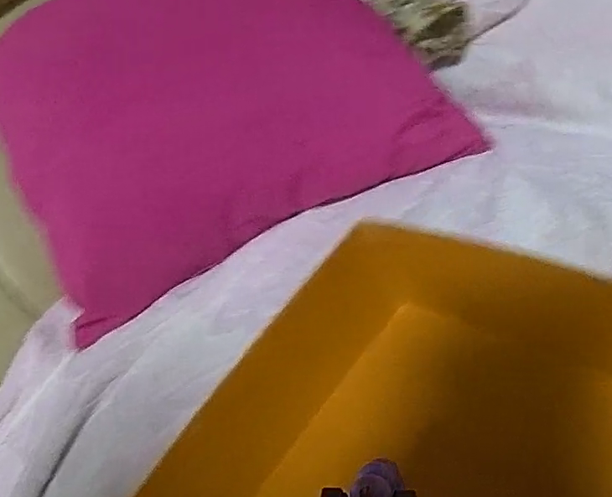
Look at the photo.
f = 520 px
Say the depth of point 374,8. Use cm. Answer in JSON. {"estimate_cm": 45.7}
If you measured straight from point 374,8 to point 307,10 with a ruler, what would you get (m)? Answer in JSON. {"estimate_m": 0.072}
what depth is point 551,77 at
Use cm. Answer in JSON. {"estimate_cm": 43.1}
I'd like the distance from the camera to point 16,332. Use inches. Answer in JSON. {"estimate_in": 17.9}
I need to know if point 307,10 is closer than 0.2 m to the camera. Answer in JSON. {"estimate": false}
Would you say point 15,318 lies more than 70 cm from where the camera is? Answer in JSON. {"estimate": false}
